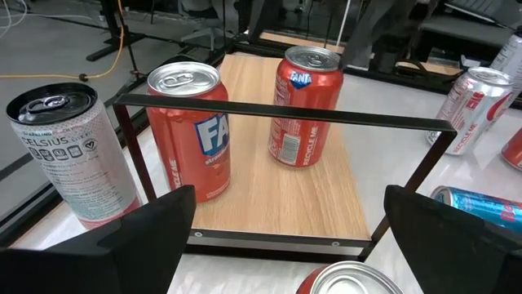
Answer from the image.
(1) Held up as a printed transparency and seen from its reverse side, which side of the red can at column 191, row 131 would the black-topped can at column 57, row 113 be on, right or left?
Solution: Right
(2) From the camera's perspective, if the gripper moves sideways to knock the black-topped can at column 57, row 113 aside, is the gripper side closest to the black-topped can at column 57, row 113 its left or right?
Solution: Left
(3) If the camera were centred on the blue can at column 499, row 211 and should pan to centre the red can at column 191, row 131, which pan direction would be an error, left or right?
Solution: Right
